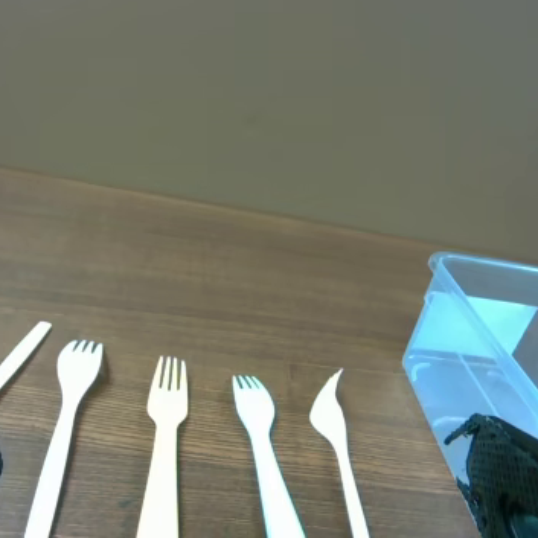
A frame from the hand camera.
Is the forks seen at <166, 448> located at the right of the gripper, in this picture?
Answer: No.
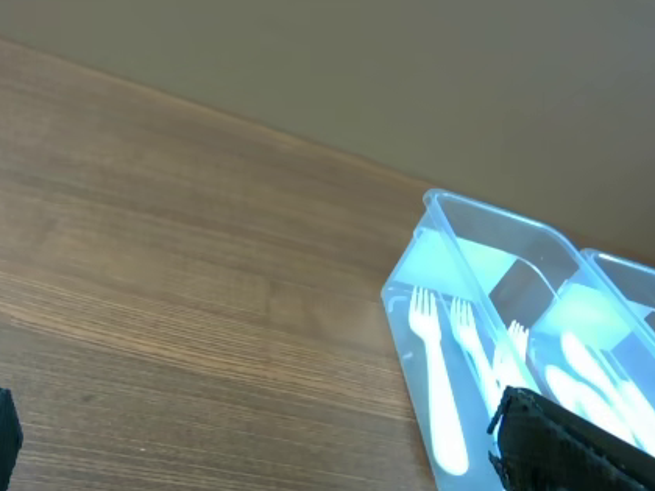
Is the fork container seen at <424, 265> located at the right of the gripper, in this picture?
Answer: Yes.
